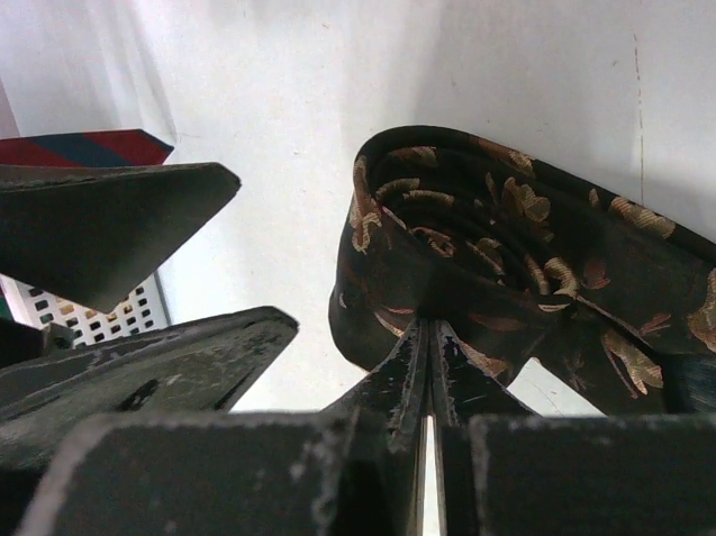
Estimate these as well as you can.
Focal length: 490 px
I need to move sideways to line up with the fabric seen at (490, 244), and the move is 2.2 centimetres to the right.
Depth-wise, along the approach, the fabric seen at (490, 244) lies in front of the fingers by 3.6 centimetres.
